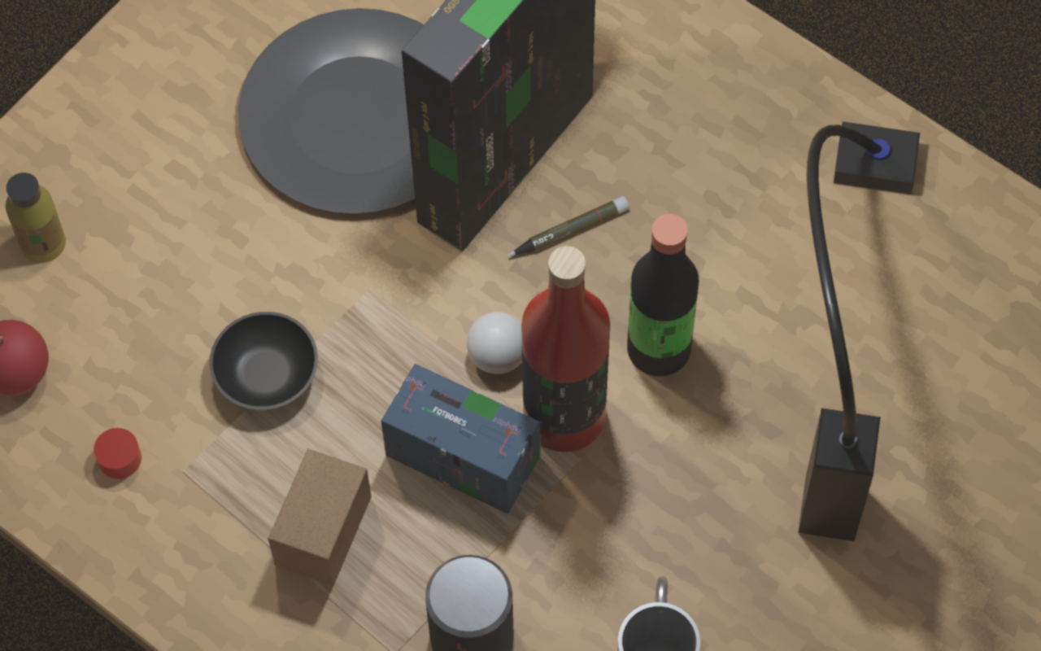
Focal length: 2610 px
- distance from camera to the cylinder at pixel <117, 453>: 2.36 m
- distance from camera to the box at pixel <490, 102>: 2.30 m
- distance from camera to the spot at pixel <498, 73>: 2.28 m
